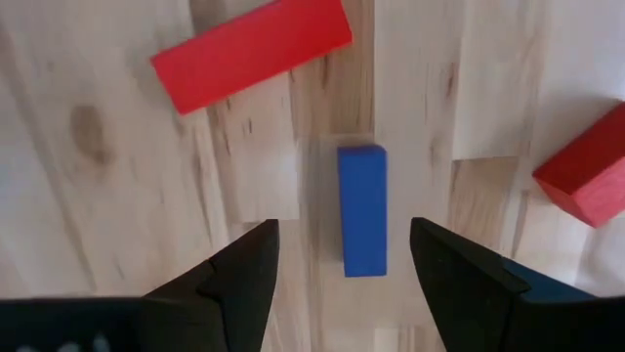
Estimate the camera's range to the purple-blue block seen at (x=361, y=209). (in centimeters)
17.2 cm
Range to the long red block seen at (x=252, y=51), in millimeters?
142 mm
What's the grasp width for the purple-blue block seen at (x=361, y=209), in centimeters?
2.5 cm
